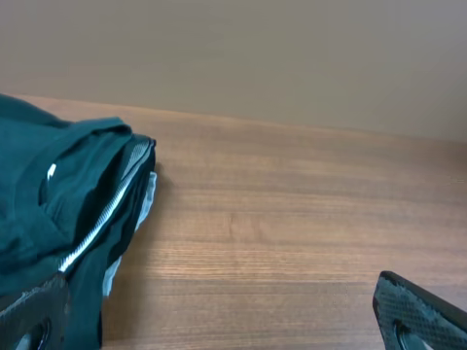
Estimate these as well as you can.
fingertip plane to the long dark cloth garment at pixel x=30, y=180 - 17.0 cm.
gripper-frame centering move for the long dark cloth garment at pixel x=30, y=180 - Left 16.7 cm; down 5.0 cm.
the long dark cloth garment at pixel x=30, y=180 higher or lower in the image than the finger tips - Higher.
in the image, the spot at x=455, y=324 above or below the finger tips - Below.
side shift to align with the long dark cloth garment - Left 16.7 cm.
